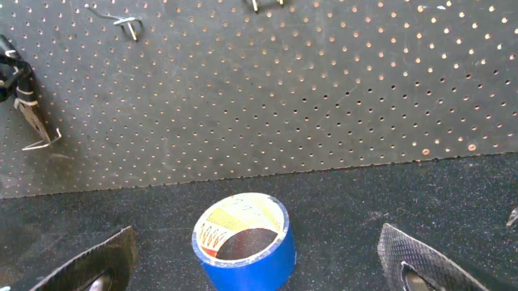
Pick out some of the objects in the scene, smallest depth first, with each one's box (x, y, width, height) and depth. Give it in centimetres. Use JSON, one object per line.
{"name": "blue tape roll", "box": [192, 193, 104, 98], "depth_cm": 22.5}
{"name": "metal pegboard hook", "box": [85, 4, 57, 37], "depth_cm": 31.6}
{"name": "black pegboard", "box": [0, 0, 518, 197], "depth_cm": 34.2}

